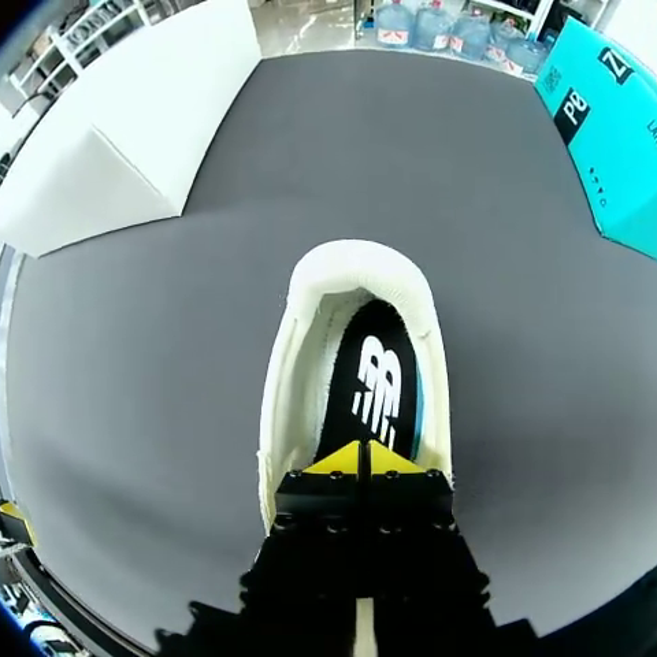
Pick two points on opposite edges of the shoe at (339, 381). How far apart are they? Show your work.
True span ≈ 7.0 cm
Opposite edges: (264, 385), (446, 377)
Span in the image = sqrt((446 - 264)^2 + (385 - 377)^2) = 182 px
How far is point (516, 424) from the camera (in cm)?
18.5
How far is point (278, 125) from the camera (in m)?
0.224
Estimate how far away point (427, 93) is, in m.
0.234
